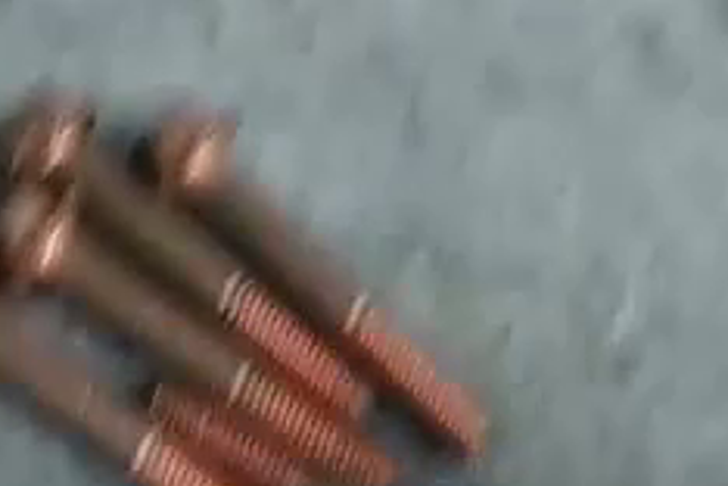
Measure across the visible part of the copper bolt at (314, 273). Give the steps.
Physical size ≈ 7.5 cm
Opposite edges: (165, 123), (482, 441)
Apparent size = √((482 − 165)² + (441 − 123)²) = 449 px
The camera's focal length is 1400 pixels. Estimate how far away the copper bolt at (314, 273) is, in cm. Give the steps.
Distance = focal length × physical size / apparent size = 1400 × 7.5 / 449 = 23.4 cm
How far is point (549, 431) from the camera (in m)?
0.240
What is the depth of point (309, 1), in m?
0.277
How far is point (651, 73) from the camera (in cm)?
28.9
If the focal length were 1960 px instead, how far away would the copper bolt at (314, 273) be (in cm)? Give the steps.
Distance = focal length × physical size / apparent size = 1960 × 7.5 / 449 = 32.7 cm
